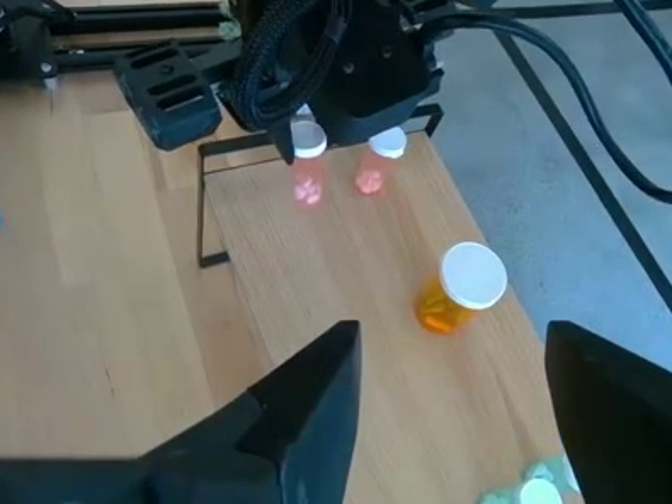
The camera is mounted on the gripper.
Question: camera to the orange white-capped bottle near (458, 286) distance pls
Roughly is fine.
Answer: 13 in.

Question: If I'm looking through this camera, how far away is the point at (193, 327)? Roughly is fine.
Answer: 20 in.

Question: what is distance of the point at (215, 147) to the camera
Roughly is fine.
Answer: 15 in.

